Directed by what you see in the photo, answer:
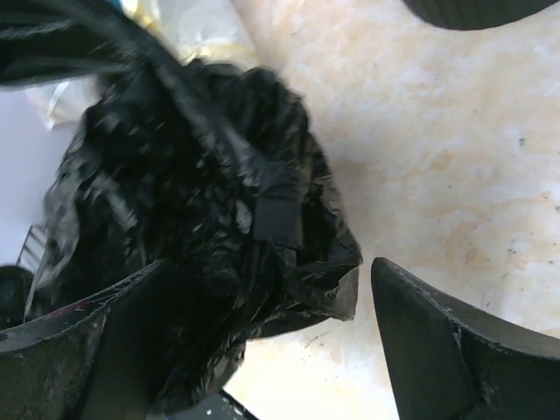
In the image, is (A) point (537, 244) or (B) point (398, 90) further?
(B) point (398, 90)

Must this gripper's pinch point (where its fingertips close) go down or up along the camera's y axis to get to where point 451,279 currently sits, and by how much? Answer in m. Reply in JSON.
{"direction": "down", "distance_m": 0.031}

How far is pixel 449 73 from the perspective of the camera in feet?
1.067

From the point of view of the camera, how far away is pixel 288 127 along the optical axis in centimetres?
15.7

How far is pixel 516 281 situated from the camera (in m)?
0.260

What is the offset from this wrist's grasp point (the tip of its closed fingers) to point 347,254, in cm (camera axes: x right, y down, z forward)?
(3.1, -0.3, 0.9)

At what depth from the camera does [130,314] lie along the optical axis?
10.3cm

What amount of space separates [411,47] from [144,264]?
32.5 centimetres

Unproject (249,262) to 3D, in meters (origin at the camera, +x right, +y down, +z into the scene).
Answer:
(-0.011, 0.019, 0.138)

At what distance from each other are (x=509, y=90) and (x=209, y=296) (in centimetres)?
28.5

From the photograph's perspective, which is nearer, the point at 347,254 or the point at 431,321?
the point at 431,321

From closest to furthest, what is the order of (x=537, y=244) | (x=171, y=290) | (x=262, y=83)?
(x=171, y=290) < (x=262, y=83) < (x=537, y=244)

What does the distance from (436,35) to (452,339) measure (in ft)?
1.106

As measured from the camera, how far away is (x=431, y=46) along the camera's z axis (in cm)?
34.1

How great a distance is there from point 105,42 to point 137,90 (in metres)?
0.030

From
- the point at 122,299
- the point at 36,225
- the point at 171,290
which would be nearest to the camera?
the point at 122,299

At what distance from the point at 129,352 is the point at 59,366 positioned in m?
0.033

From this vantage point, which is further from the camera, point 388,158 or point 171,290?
point 388,158

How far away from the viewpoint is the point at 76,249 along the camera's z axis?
0.138 m

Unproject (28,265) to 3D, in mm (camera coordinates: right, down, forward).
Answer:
(-489, 108, 731)

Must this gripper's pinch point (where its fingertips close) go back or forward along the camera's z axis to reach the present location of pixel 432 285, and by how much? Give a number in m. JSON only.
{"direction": "forward", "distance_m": 0.143}

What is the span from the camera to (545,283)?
250 millimetres

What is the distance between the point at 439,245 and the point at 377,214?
5.9 cm

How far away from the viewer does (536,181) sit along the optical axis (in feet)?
0.875

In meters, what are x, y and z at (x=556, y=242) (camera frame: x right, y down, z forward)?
(0.187, 0.022, 0.252)

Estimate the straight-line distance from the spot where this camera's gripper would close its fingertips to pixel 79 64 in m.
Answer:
0.121

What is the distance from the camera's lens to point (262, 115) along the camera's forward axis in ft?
0.514
